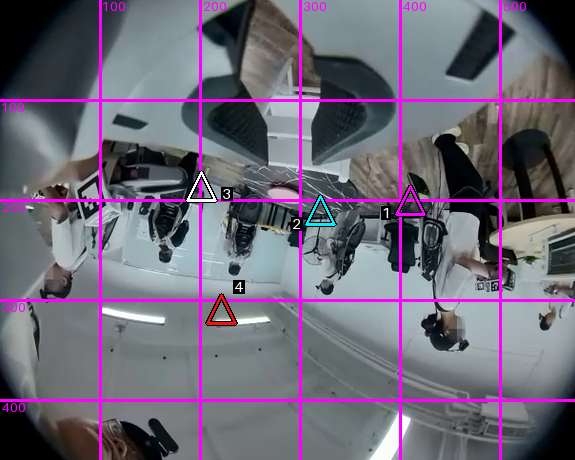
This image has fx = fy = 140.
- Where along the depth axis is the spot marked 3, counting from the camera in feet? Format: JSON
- {"estimate_ft": 7.5}
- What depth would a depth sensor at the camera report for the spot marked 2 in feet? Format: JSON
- {"estimate_ft": 3.9}
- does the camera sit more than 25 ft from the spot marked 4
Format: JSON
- {"estimate": false}
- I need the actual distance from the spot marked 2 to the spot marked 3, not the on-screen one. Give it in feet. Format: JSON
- {"estimate_ft": 7.2}
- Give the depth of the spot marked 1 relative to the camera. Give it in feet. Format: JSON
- {"estimate_ft": 5.8}
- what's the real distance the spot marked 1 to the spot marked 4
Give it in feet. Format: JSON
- {"estimate_ft": 15.5}
